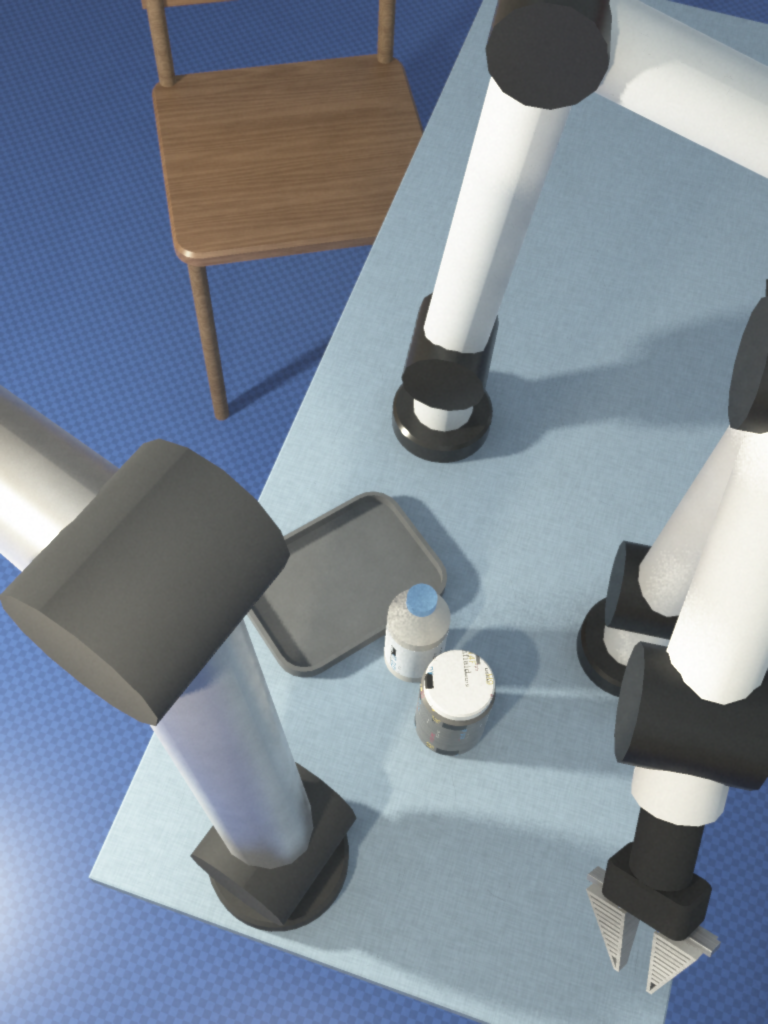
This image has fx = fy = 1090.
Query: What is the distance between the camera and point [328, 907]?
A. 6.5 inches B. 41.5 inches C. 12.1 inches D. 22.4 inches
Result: B.
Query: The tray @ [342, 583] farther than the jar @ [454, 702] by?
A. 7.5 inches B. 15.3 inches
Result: A.
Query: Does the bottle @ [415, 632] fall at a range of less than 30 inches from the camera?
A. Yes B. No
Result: B.
